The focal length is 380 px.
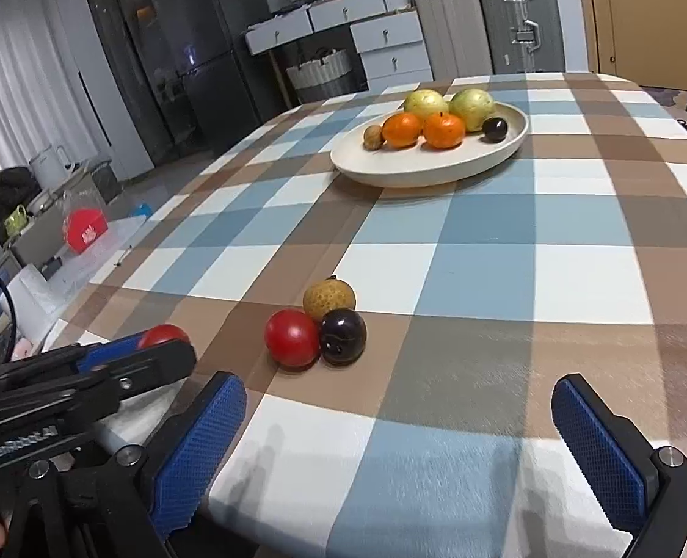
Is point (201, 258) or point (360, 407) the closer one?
point (360, 407)

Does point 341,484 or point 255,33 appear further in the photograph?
point 255,33

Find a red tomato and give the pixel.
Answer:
(292, 340)

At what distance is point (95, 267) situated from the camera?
762mm

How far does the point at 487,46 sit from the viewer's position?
1.419 metres

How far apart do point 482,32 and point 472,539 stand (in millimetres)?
1870

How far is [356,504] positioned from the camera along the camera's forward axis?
133 millimetres

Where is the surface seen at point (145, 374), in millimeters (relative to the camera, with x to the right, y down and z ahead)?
(-92, 43, 150)

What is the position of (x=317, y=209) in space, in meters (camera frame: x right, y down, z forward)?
(-0.025, -0.063, 0.339)

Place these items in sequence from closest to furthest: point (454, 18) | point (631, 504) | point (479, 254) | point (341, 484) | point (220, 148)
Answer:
point (631, 504) < point (341, 484) < point (479, 254) < point (454, 18) < point (220, 148)

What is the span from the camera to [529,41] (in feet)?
4.258

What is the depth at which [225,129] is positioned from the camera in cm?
234.4

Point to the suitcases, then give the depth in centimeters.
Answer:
(515,19), 125.6 centimeters

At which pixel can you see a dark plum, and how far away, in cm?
(342, 337), 18.2 cm

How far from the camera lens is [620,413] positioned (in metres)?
0.118

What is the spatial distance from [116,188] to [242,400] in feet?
7.018

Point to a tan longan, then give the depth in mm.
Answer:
(327, 298), 201 mm

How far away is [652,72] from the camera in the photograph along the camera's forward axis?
1.416 m

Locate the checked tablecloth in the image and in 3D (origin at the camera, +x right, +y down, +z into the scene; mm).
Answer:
(503, 230), at (106, -33, 233)

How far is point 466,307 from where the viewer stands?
0.194 metres

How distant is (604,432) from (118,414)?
0.275 meters

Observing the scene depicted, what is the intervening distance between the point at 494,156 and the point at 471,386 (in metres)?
0.194
